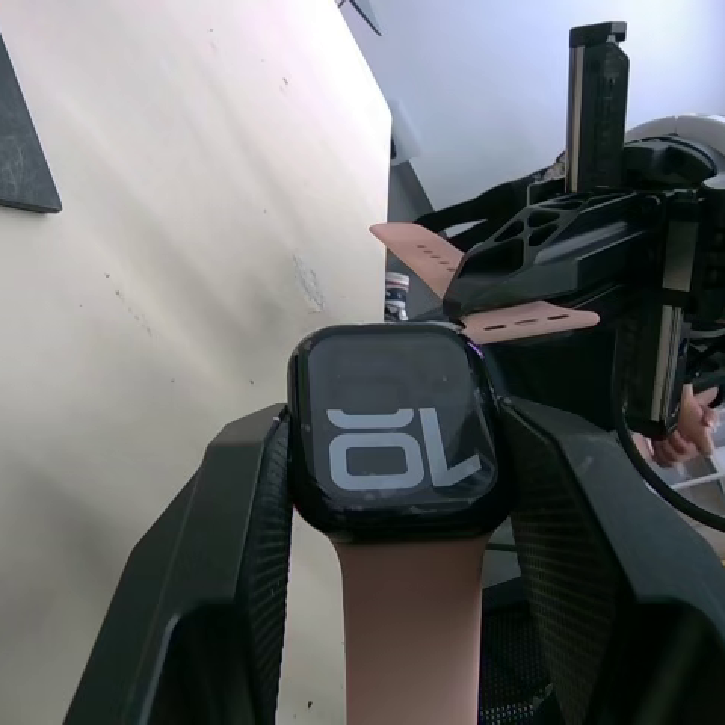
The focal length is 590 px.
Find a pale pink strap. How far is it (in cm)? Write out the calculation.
Position in the image: (410, 595)
Edge pixels: (345, 636), (480, 631)
Apparent span = √((480 − 345)² + (636 − 631)²) = 135 px
Real span ≈ 2.2 cm
Distance = focal length × real span ÷ apparent span = 590 × 2.2 ÷ 135 = 9.6 cm
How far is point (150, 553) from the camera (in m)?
0.064
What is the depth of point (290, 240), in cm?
24.5
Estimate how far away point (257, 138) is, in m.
0.255
